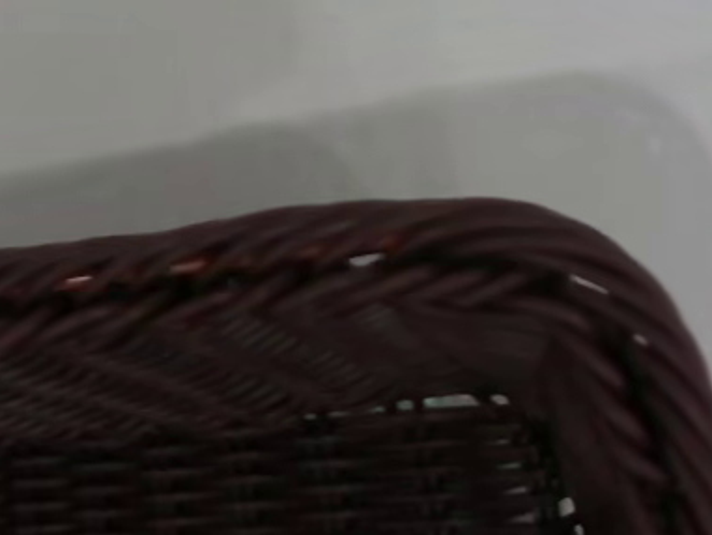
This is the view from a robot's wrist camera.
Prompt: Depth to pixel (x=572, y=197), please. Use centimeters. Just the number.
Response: 29.7

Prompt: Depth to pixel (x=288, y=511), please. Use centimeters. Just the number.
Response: 28.9

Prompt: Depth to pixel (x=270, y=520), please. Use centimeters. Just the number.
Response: 28.9

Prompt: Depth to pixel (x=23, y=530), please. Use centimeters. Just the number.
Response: 29.3

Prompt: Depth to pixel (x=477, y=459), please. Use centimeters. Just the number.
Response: 28.4

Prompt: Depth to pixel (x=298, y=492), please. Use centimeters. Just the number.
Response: 28.9

